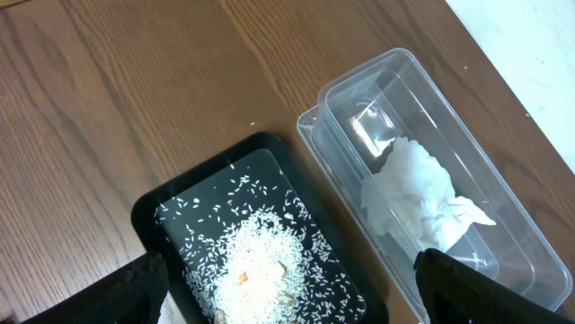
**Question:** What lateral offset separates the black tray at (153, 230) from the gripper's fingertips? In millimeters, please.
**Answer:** Left 161 millimeters

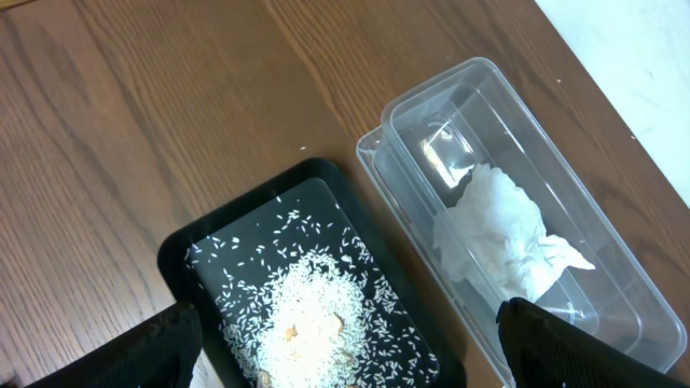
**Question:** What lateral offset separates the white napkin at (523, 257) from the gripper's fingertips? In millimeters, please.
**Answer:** Right 185 millimeters

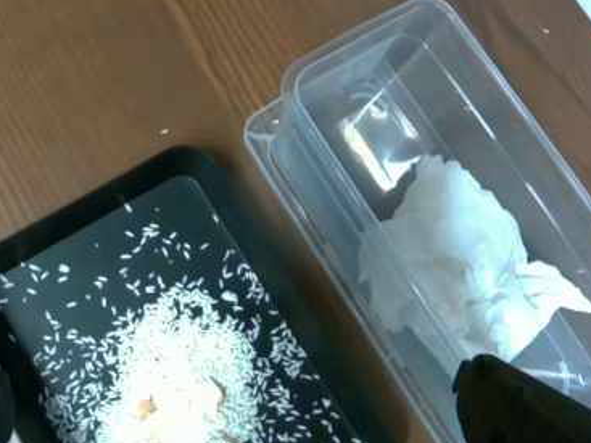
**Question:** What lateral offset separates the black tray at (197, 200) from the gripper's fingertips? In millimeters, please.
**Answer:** Left 25 millimeters

